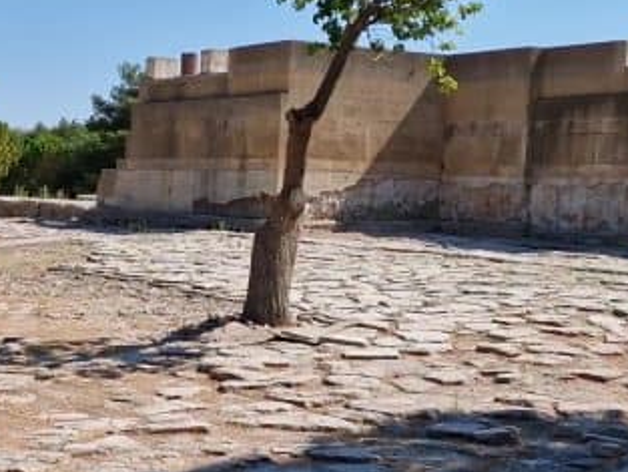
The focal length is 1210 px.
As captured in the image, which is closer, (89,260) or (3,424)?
(3,424)

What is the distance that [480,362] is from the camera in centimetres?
856

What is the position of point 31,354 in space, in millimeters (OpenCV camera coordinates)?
(-2064, 862, 8601)

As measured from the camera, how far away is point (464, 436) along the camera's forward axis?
6361mm

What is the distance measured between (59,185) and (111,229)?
21.5 metres

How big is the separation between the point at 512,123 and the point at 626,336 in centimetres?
986

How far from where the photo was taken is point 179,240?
1718cm

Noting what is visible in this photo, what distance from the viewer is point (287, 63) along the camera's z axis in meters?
19.4

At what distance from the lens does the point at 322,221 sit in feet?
62.2

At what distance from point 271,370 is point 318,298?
297 centimetres

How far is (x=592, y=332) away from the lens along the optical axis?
9712mm

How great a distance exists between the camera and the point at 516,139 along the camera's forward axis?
19109mm

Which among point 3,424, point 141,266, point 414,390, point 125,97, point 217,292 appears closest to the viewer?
point 3,424

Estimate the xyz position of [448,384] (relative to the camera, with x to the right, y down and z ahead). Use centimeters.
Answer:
(85, 96, 787)

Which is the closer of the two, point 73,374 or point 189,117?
point 73,374

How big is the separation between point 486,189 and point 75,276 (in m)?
8.31

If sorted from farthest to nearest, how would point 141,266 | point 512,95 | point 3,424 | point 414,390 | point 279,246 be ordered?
point 512,95
point 141,266
point 279,246
point 414,390
point 3,424

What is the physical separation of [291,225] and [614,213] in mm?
9336

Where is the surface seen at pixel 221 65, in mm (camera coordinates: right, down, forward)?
(-1620, -2925, 20899)

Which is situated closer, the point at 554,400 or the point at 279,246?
the point at 554,400

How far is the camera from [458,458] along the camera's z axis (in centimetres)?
591

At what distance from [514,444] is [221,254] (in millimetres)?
9292

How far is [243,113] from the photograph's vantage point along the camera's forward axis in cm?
1974
